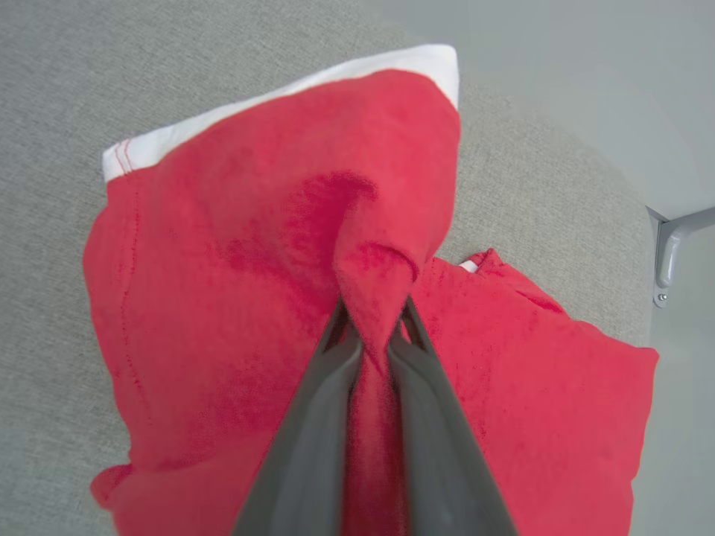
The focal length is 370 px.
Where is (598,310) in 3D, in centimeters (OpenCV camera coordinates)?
(20.0, 3.6, 30.1)

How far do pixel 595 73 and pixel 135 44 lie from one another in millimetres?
628

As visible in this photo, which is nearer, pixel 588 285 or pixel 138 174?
pixel 138 174

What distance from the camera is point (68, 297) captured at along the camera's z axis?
175 mm

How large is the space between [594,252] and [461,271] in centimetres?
16.1

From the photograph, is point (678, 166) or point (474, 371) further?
point (678, 166)

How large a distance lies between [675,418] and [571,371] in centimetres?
80.2

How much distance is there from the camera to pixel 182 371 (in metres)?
0.14

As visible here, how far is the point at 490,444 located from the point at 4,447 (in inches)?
9.80

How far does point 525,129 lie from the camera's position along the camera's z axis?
12.49 inches

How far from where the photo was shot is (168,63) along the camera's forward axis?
8.38 inches

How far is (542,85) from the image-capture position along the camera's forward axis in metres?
0.60

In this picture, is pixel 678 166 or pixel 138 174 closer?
pixel 138 174

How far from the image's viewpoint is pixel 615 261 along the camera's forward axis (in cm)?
32.4

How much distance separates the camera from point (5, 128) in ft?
0.58

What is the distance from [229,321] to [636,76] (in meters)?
0.69

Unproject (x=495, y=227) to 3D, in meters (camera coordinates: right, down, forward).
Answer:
(0.103, -0.030, 0.274)

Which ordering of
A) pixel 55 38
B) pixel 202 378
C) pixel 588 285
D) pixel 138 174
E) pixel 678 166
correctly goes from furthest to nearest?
pixel 678 166, pixel 588 285, pixel 55 38, pixel 138 174, pixel 202 378

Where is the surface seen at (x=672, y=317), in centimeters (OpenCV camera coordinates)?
(70.6, 11.1, 80.3)

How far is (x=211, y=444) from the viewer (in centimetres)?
12.8

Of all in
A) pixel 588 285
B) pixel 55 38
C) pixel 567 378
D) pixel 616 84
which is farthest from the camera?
pixel 616 84

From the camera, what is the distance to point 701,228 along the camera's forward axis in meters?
0.76

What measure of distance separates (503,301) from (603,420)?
0.11 meters
